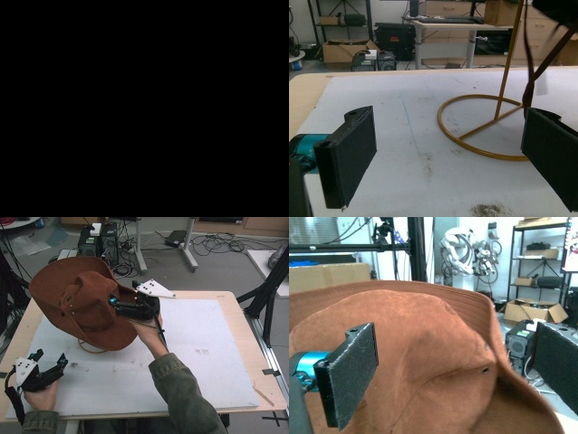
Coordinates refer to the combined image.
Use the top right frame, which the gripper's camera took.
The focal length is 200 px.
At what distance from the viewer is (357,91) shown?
351mm

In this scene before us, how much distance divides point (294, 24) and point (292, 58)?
68.6 cm

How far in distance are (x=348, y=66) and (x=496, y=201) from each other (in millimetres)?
2554

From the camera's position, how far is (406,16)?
170.9cm

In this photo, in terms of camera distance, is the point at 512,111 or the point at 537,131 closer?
the point at 537,131

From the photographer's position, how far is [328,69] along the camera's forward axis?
2.38 meters

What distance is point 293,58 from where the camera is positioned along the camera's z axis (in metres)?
2.30

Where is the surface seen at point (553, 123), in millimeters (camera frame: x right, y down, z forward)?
(51, 6, 83)

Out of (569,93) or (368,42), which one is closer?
(569,93)

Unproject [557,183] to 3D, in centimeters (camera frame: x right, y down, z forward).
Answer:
(5.1, 3.1, 8.0)

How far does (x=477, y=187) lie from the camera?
7.13 inches

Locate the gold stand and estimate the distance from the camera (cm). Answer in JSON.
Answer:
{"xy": [484, 123], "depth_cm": 27.8}

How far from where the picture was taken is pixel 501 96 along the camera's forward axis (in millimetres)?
263

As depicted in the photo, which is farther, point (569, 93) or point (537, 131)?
point (569, 93)

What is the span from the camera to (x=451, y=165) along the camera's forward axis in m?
0.20

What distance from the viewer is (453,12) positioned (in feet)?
8.12

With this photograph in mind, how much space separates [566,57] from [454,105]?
3.12 m

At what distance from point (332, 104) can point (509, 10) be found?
1.64 m
